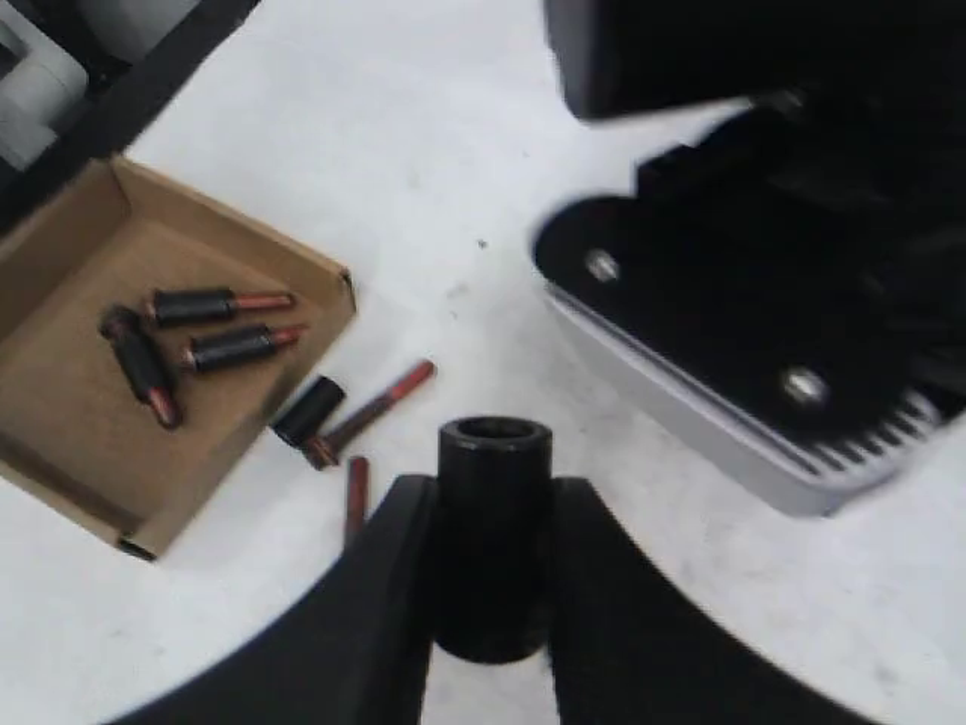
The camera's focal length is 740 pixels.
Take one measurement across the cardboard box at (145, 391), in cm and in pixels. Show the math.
True size ~ 15.8 cm
Opposite edges: (82, 524), (233, 210)
Size in the image = sqrt((233 - 82)**2 + (524 - 210)**2) = 348 px
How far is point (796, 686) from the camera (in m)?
0.065
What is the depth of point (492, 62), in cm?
47.4
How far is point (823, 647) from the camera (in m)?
0.313
